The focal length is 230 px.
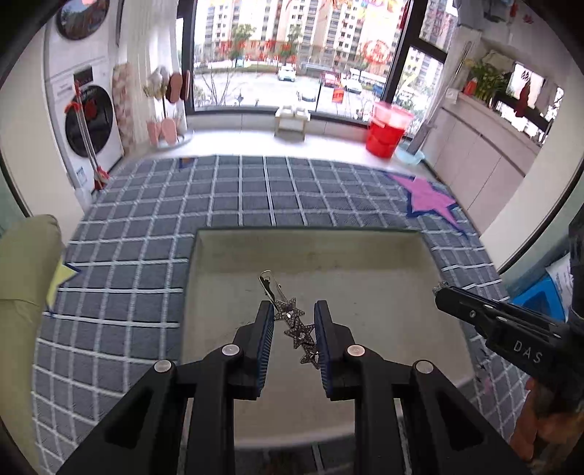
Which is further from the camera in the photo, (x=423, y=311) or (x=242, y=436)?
(x=423, y=311)

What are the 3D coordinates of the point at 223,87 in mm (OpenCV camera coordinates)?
(-594, -1358, 1464)

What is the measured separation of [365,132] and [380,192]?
1772 millimetres

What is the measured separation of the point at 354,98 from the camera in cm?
161.9

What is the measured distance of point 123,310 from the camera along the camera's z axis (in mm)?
187

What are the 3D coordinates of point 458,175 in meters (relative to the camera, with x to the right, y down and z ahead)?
(1.330, -0.603, 1.389)

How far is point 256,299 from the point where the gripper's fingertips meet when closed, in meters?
0.099

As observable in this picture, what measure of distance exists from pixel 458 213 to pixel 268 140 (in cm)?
154.4

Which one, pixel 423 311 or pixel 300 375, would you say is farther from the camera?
pixel 423 311

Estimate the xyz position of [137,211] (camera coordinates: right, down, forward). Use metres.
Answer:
(-0.236, -0.058, 0.274)

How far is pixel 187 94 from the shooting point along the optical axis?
1.241m

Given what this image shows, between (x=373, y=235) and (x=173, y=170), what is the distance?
347 mm

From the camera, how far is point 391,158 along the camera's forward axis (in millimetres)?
1782

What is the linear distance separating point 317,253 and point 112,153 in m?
1.754

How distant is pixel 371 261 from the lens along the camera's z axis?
27.3cm

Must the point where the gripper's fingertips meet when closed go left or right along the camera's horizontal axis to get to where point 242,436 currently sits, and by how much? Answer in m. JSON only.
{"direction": "left", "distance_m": 0.043}

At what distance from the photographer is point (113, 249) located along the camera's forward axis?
228mm

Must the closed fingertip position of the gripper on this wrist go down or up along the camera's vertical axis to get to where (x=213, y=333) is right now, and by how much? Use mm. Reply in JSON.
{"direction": "down", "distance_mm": 43}

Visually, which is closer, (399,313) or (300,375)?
(300,375)

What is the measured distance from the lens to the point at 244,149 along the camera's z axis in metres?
1.480

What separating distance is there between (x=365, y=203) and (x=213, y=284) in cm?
26.4

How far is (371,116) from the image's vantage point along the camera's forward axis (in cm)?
161.7

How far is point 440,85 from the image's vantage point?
4.119 feet

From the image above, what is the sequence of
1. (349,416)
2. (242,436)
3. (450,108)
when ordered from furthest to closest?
1. (450,108)
2. (349,416)
3. (242,436)

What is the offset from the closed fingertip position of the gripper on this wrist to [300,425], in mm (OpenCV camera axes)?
(6, 115, 19)

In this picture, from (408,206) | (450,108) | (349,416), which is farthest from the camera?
(450,108)
